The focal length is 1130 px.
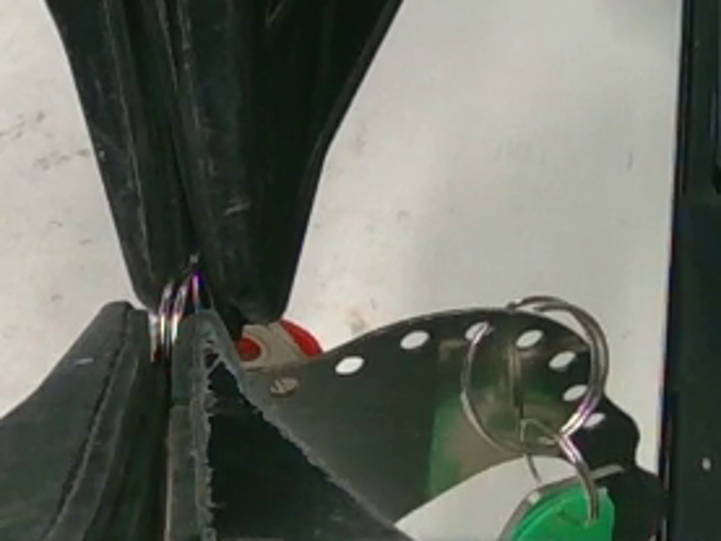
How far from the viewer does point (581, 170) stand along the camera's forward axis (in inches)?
17.29

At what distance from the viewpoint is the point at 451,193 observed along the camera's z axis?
432 millimetres

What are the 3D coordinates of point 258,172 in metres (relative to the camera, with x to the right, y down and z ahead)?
(-0.013, -0.013, 0.145)

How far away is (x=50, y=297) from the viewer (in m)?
0.400

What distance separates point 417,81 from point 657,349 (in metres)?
0.159

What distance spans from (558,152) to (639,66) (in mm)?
65

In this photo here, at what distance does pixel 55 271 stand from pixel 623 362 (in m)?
0.201

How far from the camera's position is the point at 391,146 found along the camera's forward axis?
45.1 cm

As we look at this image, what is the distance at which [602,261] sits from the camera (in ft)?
1.338

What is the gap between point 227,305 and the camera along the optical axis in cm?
15.1

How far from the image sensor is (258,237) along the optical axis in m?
0.148

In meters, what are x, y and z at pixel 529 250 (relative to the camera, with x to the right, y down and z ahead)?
(0.058, -0.008, 0.412)

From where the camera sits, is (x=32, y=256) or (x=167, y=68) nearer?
(x=167, y=68)

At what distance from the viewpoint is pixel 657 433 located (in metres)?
0.361

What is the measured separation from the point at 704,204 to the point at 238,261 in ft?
1.019

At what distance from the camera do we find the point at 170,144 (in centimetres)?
14.8

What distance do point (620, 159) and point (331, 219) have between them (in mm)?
113

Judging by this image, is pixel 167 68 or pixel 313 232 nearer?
pixel 167 68

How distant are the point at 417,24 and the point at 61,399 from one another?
42.3cm

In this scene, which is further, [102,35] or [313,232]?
[313,232]

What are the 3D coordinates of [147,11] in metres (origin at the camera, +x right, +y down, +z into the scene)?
(-0.028, -0.033, 0.142)
